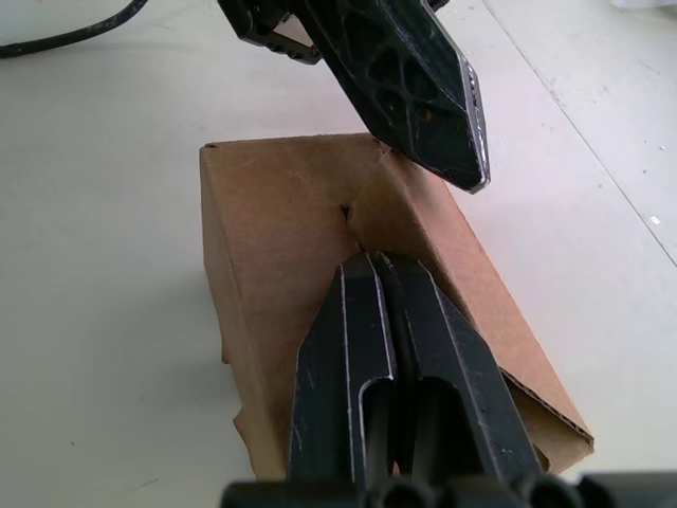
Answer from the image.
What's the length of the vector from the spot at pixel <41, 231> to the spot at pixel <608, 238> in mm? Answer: 275 mm
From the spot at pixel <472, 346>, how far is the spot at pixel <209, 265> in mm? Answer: 94 mm
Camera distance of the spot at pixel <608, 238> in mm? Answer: 230 mm
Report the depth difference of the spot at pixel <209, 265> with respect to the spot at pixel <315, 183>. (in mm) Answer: 21 mm
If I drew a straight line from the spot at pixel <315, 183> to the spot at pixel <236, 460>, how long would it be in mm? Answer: 89 mm
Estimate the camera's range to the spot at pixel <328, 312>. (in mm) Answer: 77 mm
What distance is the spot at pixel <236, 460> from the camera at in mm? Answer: 128 mm
